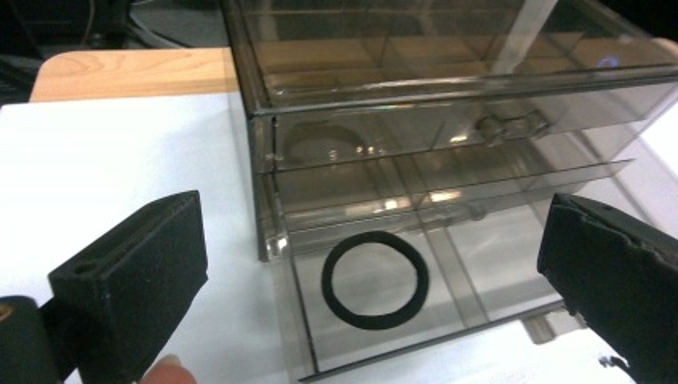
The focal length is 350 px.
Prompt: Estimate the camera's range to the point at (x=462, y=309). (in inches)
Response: 7.7 in

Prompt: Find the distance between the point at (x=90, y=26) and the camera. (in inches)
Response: 44.6 in

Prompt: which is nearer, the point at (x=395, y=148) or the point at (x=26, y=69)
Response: The point at (x=395, y=148)

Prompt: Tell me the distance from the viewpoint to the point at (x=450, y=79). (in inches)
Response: 5.6 in

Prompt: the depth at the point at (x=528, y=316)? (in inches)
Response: 5.4 in

